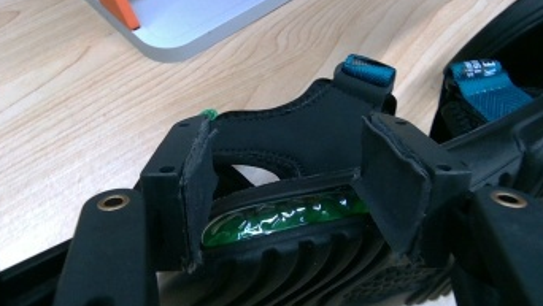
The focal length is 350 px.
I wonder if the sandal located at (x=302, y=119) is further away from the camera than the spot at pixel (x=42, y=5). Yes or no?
no
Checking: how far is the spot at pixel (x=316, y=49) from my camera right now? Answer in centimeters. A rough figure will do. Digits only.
24
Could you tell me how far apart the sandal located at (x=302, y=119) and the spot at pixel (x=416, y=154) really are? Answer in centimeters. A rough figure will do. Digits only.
5
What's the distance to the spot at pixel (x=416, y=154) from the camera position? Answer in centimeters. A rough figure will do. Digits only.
8
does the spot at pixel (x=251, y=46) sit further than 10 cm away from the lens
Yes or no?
yes
